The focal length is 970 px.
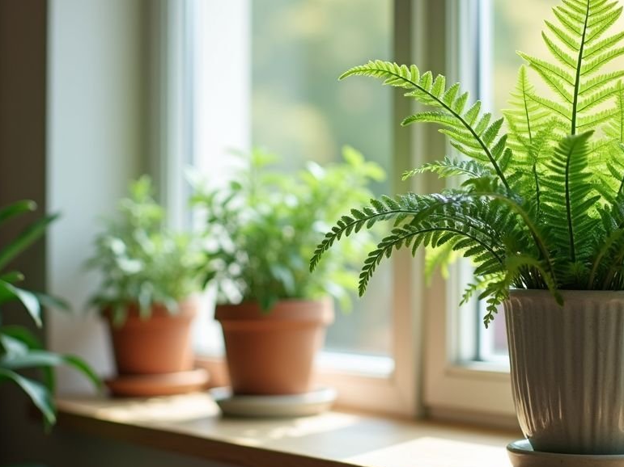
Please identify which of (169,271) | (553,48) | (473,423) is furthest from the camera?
(169,271)

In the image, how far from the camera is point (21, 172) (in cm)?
206

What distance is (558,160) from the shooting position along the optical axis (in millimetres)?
1036

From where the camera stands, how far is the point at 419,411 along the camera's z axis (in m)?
1.61

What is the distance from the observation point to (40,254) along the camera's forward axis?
1.98 meters

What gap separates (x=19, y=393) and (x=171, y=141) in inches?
24.0

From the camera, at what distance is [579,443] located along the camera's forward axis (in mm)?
1072

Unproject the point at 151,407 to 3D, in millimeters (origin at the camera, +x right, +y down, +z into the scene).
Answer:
(-294, 321, 1818)

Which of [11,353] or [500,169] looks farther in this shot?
[11,353]

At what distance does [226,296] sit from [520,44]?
659 mm

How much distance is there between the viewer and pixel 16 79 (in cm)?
207

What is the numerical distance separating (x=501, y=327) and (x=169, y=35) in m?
1.01

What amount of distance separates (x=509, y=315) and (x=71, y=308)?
1.09 metres

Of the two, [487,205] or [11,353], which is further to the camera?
[11,353]

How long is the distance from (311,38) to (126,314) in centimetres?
65

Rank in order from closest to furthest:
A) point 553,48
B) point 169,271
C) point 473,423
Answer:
point 553,48 → point 473,423 → point 169,271

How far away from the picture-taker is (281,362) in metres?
1.66

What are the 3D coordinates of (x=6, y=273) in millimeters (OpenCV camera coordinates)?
(-635, 83, 2071)

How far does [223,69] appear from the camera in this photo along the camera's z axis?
6.90 ft

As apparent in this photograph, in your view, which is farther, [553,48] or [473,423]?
[473,423]

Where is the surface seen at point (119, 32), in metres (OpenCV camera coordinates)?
(-0.41, -0.43, 2.10)

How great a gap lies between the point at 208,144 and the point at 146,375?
0.51 metres

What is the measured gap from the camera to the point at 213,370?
2.03m
